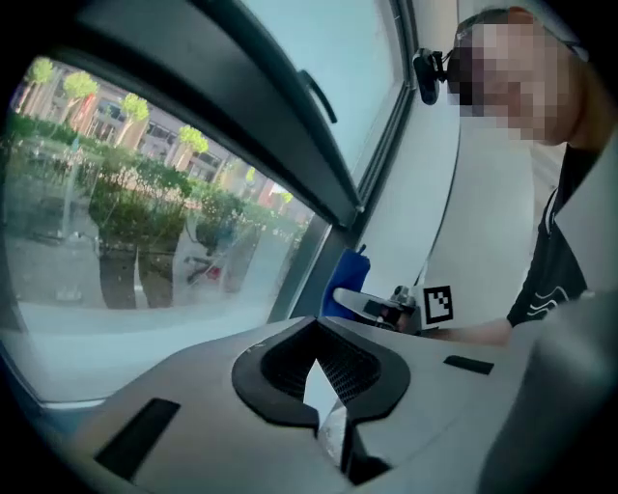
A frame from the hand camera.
The 3D distance between the blue cloth @ (347,285) and the spot at (441,230) comes to four hundred sixty-six millimetres.
Looking through the camera, the blue cloth @ (347,285) is about two hundred thirty millimetres away.
The range from the camera to the spot at (407,286) is four hundred fifty-two millimetres.
From the lens, the spot at (353,219) is about five hundred thirty-two millimetres away.
